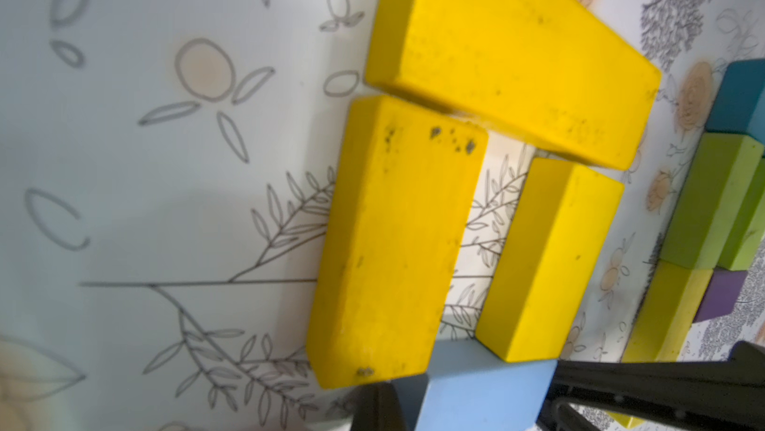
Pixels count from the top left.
> What's the distance to the light blue block at <476, 398> from the camera position (centimetres)? Roughly is fine. Digits only.
10
> Planning a pinch grasp: is the short yellow block at <571, 198> narrower than the 1 cm finger gap?
No
> Figure out the length of the short yellow block at <571, 198>. Measure in centimetres. Roughly is fine. Digits only.
6
